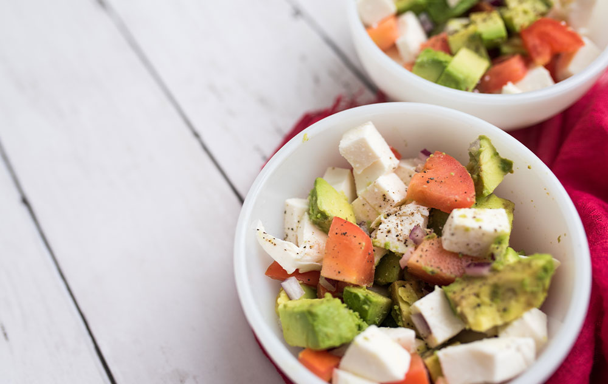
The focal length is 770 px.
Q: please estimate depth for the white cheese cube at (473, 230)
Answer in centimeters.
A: 28.1
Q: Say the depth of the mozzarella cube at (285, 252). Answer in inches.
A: 11.9
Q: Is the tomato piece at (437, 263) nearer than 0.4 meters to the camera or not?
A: yep
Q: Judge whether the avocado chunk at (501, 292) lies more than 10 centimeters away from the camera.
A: yep
